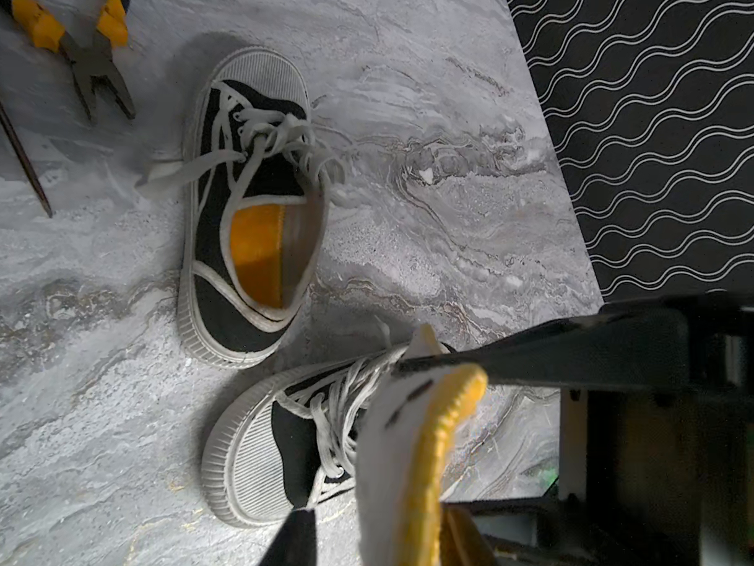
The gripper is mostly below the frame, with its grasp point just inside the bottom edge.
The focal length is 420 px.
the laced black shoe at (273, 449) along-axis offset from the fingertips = 16 centimetres
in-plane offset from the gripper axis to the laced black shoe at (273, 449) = Left by 8 centimetres / down by 13 centimetres
